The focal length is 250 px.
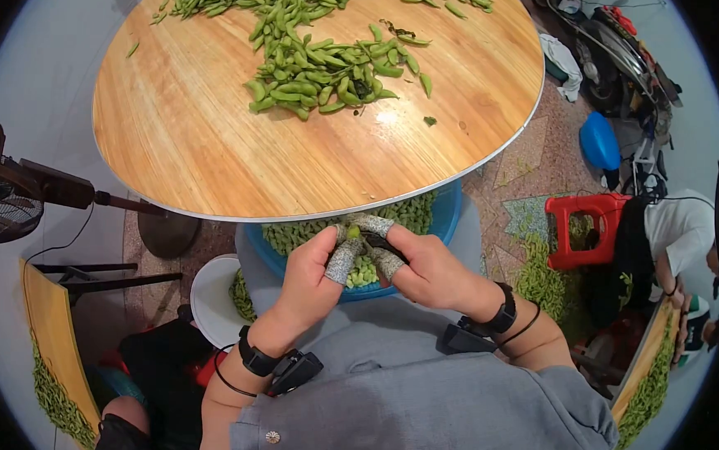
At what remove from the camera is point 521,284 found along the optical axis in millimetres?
1073

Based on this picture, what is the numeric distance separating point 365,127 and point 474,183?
97.7cm

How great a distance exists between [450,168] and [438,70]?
16.1 cm

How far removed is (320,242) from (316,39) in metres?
0.314

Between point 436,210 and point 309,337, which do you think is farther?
point 436,210

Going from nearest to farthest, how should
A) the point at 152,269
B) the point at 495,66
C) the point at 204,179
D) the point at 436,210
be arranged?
the point at 204,179 → the point at 495,66 → the point at 436,210 → the point at 152,269

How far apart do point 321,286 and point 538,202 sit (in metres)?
1.372

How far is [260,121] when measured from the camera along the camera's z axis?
29.5 cm

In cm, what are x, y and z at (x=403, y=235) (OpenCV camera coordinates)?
(4.3, 1.0, 24.6)

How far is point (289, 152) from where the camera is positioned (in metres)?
0.295

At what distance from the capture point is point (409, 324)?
338 millimetres

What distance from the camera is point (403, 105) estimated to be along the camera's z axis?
1.015ft

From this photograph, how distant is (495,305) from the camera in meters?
0.238

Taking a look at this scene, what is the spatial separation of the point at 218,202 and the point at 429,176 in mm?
268

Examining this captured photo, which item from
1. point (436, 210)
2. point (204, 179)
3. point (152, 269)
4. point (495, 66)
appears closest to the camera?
point (204, 179)

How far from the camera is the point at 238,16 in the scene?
1.000 feet

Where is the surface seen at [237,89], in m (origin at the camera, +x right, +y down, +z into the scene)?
(-0.175, -0.196, 0.297)

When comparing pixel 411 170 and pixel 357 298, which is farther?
pixel 357 298

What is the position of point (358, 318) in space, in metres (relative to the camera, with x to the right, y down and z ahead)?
(0.000, 0.142, 0.369)

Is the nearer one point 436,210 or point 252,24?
point 252,24

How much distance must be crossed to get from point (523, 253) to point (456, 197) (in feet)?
3.048

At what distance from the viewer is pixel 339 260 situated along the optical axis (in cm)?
25.2

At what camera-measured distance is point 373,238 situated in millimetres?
259
